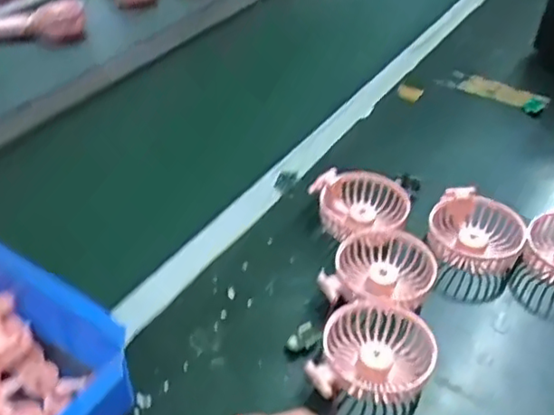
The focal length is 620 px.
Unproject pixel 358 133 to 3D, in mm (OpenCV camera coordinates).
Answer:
(111, -102, 867)

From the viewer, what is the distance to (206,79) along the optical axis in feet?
5.995

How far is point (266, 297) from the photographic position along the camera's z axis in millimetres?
581

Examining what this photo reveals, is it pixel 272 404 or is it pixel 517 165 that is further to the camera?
pixel 517 165

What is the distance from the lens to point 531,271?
61.6cm

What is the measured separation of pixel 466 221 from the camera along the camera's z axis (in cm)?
65.7

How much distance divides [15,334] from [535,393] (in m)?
0.426

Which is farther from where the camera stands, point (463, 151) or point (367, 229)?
point (463, 151)

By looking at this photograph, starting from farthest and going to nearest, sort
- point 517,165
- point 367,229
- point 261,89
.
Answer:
point 261,89 > point 517,165 > point 367,229

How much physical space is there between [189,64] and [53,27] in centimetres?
68.6

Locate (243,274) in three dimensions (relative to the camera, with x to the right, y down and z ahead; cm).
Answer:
(-3.3, 6.6, 60.0)

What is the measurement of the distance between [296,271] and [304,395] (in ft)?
0.499

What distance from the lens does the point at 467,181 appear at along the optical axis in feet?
2.864

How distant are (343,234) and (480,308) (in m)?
0.145

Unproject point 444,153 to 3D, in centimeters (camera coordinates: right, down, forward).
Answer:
(22.6, -7.3, 86.0)

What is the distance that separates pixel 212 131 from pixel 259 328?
135.3 centimetres

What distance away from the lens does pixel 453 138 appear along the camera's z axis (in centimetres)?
83.7

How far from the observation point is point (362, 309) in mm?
531

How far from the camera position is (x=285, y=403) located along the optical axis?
48.6 cm

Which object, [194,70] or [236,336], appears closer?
[236,336]

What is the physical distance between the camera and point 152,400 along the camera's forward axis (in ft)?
1.616

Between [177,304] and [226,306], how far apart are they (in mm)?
46

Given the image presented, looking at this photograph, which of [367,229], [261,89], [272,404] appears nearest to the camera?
[272,404]
